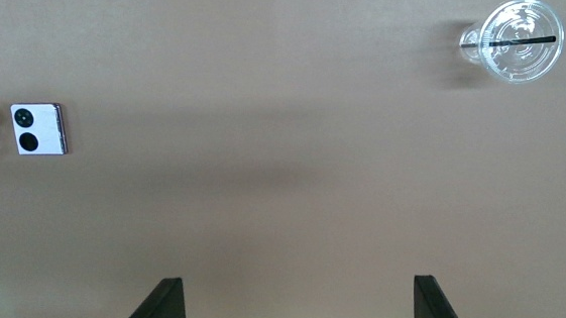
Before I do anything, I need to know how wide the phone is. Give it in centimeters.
My estimate is 8.2 cm.
